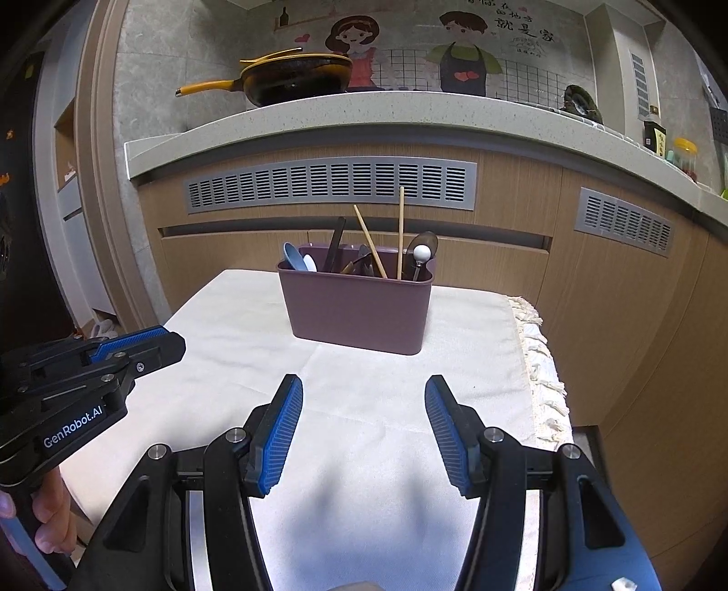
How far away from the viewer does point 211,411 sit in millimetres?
270

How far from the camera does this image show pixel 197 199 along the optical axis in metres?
0.506

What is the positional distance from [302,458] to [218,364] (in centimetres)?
18.4

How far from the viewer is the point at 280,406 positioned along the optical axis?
0.309ft

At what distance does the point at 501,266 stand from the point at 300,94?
614 millimetres

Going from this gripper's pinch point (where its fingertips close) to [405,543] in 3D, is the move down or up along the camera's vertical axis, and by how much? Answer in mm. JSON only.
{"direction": "down", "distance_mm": 145}

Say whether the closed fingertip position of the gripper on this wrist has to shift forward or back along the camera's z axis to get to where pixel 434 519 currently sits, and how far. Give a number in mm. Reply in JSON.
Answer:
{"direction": "forward", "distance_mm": 45}

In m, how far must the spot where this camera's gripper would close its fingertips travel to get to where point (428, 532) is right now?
0.154

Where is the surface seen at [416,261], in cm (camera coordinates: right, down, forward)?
(6.6, -5.8, 33.8)

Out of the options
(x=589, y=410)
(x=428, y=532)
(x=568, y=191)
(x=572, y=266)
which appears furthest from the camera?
(x=589, y=410)

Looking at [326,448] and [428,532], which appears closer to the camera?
[428,532]

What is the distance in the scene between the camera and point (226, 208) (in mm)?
505

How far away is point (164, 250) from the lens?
0.605 m

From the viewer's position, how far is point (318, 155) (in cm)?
41.8

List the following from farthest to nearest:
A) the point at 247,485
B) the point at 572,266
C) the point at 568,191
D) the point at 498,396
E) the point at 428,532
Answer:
the point at 572,266
the point at 568,191
the point at 498,396
the point at 428,532
the point at 247,485

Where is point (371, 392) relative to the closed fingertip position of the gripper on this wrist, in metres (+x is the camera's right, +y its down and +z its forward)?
(0.010, 0.056, 0.170)

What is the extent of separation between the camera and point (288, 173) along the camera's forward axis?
17.48 inches

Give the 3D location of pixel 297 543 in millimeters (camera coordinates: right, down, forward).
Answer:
(-51, 185, 159)

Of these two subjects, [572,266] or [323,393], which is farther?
[572,266]

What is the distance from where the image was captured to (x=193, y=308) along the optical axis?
1.481 feet

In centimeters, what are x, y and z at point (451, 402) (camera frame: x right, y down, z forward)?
(3.3, 3.4, 9.5)

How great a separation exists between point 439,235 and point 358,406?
0.320 m

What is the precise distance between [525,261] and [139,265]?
0.908 m

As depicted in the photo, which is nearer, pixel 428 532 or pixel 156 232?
pixel 428 532

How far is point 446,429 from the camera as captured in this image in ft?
0.292

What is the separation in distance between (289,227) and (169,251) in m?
0.378

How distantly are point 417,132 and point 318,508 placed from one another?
19.22 inches
